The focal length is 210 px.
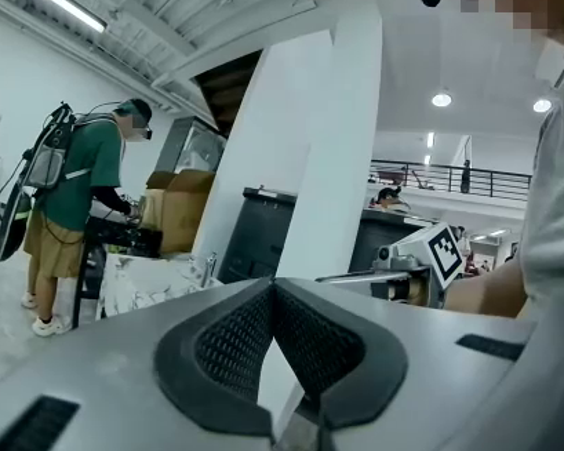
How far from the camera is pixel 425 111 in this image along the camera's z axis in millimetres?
4785

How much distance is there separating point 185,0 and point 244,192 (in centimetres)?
202.0

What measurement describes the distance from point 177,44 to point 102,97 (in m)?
1.677

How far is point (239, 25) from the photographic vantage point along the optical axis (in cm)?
136.2

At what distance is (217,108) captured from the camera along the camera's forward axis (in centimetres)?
258.6

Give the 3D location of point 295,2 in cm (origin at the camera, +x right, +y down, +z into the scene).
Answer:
(15.1, -175.9, 107.8)

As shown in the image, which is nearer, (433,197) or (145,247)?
(145,247)

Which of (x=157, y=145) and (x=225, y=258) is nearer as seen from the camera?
(x=225, y=258)

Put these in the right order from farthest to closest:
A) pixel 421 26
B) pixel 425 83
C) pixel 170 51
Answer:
pixel 425 83
pixel 421 26
pixel 170 51

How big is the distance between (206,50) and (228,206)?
1.736m

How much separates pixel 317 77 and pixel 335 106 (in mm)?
733

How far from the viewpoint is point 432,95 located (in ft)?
13.589

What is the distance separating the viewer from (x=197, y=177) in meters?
1.395

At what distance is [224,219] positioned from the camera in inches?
55.85

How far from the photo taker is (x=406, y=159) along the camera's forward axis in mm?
6650

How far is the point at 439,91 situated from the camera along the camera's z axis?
12.874 ft

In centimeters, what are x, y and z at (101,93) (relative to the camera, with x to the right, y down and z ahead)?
(-281.4, -190.9, 211.4)

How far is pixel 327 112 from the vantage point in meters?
0.812

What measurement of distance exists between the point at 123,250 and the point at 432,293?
2.033 metres

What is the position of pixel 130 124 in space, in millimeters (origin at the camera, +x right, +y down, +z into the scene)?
(-905, -561, 954)

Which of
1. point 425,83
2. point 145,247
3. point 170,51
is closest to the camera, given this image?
point 145,247

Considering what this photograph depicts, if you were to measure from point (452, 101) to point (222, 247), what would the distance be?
6.574 meters
